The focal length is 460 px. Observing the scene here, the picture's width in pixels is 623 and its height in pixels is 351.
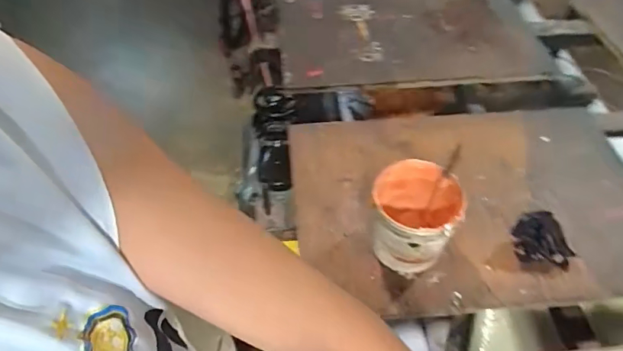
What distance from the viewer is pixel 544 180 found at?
2.724 ft

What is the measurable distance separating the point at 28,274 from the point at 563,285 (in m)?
0.690

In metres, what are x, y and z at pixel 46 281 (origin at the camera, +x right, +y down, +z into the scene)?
(-0.121, 0.048, 0.211)

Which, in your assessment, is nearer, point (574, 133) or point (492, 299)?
point (492, 299)

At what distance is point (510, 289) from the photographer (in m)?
0.681

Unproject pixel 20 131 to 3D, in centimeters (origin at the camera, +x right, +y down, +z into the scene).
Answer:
(-12.9, -2.0, 20.6)

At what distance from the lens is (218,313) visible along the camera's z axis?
0.302 meters

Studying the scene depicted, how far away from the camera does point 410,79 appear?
101.6 centimetres

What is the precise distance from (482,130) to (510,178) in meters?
0.107

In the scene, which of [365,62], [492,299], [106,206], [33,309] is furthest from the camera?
[365,62]

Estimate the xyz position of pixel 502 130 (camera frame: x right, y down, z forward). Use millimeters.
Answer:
(368, -87, 889)

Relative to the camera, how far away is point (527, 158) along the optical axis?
853 millimetres

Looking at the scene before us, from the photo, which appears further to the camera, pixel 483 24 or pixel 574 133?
pixel 483 24

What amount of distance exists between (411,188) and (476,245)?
13.4 centimetres

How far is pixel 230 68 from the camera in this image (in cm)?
253.9

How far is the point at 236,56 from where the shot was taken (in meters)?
2.456

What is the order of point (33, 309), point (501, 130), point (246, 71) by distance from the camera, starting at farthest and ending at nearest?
point (246, 71)
point (501, 130)
point (33, 309)

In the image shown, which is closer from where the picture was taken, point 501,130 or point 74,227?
point 74,227

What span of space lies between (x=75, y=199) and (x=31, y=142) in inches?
1.25

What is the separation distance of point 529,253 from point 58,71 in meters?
0.688

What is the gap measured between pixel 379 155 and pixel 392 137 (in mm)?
46

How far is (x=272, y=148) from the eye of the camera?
5.953 ft

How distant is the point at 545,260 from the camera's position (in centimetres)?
70.1
